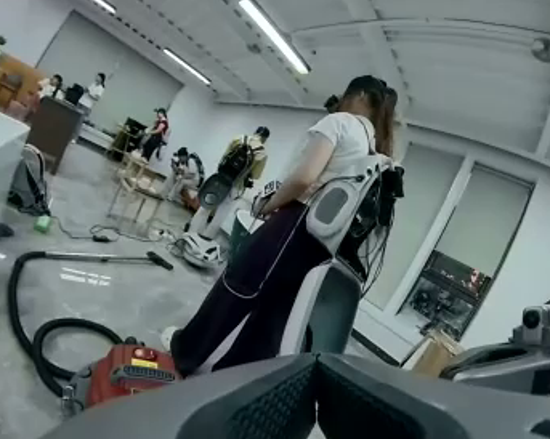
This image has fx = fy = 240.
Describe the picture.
In a tilted view of a bright room with a concrete floor, several people stand or crouch among equipment and furniture, with a red machine with a black hose on the floor and dark gripper jaws at the bottom edge.
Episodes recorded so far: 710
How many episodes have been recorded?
710 episodes
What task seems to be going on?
Unclear; people working with equipment
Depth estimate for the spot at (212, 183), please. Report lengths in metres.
Roughly 2.54 m from the viewpoint.
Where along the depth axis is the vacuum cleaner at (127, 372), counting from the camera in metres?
Around 0.38 m.
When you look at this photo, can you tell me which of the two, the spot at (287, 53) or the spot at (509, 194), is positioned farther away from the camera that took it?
Probably the spot at (287, 53).
